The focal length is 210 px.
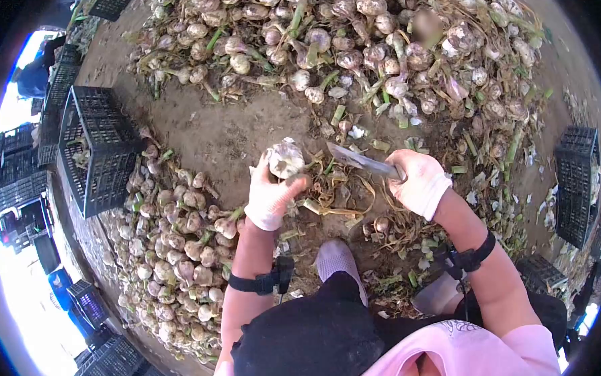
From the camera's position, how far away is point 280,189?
0.925 feet

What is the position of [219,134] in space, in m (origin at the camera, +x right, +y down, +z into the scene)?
(-0.208, -0.138, 0.488)

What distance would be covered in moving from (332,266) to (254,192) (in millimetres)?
265

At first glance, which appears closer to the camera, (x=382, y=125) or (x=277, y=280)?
(x=277, y=280)

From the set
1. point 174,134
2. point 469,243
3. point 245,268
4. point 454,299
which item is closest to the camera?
point 469,243

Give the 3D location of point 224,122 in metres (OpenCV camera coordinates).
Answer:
(-0.194, -0.165, 0.479)

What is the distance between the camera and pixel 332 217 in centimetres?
47.3

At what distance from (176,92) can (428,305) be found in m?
0.94

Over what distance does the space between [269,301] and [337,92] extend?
17.23 inches

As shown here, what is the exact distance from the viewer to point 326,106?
1.434 feet

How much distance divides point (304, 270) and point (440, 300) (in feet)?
1.23

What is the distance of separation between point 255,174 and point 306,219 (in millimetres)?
218

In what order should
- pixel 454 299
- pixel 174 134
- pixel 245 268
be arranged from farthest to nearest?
1. pixel 174 134
2. pixel 454 299
3. pixel 245 268

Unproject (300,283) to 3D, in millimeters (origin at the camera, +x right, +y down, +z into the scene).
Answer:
(-2, 262, 521)

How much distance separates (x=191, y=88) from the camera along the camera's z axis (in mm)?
478

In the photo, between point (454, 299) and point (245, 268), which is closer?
point (245, 268)

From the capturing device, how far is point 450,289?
0.35 metres

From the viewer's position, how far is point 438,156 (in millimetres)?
393

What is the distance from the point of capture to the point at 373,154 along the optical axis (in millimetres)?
433

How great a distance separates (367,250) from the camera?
46.7cm

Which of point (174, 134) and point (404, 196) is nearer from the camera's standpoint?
point (404, 196)

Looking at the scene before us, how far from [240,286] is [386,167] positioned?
0.29 meters

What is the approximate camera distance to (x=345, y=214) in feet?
1.48
